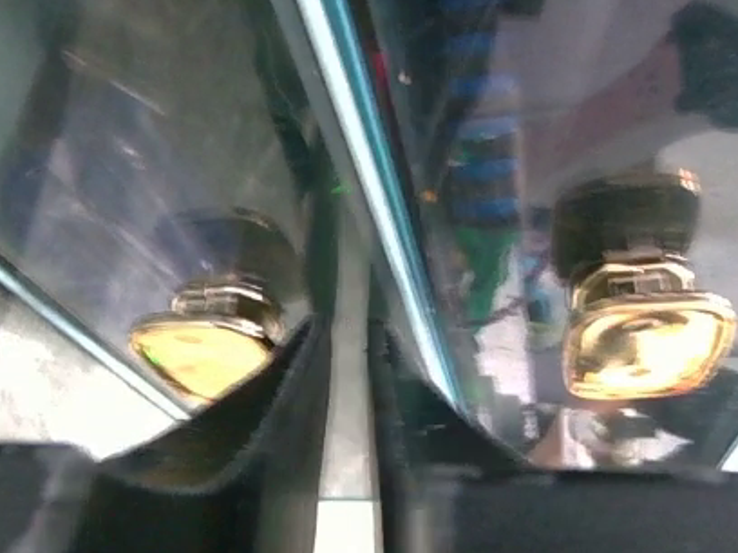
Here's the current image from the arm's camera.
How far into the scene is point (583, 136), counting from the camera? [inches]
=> 4.0 in
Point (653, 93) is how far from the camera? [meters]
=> 0.095 m
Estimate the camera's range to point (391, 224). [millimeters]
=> 121 mm
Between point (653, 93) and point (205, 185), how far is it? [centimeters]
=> 7.1 cm
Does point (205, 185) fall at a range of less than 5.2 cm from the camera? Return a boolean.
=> false
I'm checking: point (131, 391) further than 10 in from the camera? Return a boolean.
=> false
